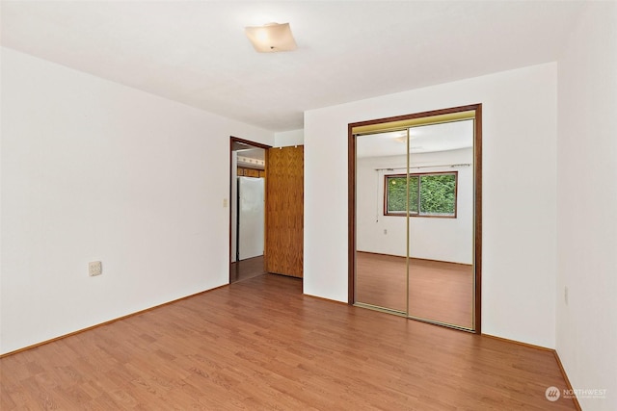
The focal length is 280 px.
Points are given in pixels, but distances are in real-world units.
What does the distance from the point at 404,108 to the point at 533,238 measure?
70.7 inches

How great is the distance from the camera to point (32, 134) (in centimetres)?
243

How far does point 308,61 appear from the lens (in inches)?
96.6

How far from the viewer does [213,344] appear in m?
2.55

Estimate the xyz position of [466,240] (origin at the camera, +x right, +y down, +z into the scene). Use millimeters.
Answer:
(1642, 362, 2943)

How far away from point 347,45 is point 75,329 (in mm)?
3546

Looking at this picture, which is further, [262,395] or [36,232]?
[36,232]

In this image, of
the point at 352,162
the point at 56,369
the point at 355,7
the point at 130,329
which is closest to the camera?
the point at 355,7

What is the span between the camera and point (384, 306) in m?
3.38

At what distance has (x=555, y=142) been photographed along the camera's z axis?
2.43m

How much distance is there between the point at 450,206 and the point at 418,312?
124 cm

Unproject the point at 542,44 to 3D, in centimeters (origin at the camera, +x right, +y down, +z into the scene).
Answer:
(181, -125, 219)

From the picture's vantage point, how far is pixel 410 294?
141 inches

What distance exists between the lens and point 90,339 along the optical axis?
8.54 ft

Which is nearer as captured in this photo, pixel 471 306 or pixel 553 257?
pixel 553 257

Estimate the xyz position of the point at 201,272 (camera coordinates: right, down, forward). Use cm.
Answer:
(-150, 94, 394)

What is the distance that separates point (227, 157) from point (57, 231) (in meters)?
2.22

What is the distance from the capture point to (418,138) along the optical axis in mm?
3184

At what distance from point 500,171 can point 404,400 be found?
2.14 m

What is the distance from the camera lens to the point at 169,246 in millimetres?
3539

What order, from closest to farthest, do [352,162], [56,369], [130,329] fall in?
[56,369]
[130,329]
[352,162]

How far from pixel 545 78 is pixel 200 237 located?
13.7 ft

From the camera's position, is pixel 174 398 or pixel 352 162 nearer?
pixel 174 398
